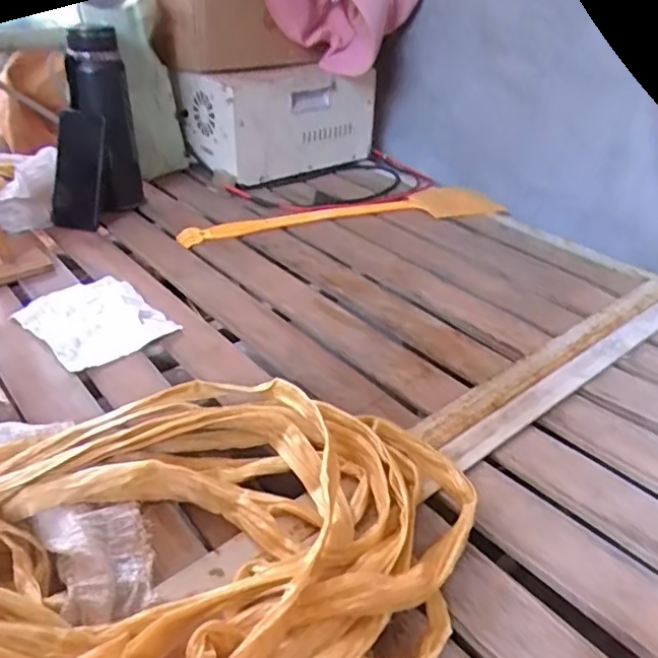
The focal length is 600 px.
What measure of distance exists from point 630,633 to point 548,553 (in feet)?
0.224

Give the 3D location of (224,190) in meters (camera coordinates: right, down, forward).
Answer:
(-0.174, -0.231, 0.996)

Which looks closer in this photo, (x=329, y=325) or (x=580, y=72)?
(x=329, y=325)

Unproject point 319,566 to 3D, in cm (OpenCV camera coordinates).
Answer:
(-0.6, 15.5, 39.1)

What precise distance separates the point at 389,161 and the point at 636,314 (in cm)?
57.5

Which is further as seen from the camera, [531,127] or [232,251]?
[531,127]

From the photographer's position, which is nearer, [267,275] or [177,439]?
[177,439]

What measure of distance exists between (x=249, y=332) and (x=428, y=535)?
1.044 feet

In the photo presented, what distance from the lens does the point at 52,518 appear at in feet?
1.467

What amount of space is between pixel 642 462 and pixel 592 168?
60.3 cm

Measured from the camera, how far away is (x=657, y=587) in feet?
1.346

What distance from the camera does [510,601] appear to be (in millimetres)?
403

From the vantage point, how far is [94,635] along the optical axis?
1.233ft

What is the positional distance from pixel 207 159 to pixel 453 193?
423 mm

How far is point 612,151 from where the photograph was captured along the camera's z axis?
3.069 ft

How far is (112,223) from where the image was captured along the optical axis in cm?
90.0

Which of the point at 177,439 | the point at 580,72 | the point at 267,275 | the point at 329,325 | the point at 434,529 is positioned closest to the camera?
the point at 434,529

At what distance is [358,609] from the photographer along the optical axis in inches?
14.47

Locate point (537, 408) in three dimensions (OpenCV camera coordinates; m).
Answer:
(0.202, 0.077, 0.579)

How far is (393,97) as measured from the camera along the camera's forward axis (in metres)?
1.179

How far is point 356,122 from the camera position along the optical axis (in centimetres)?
110.1

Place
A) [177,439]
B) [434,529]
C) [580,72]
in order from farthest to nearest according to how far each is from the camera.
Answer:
[580,72] > [177,439] > [434,529]

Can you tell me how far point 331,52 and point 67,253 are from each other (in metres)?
0.616
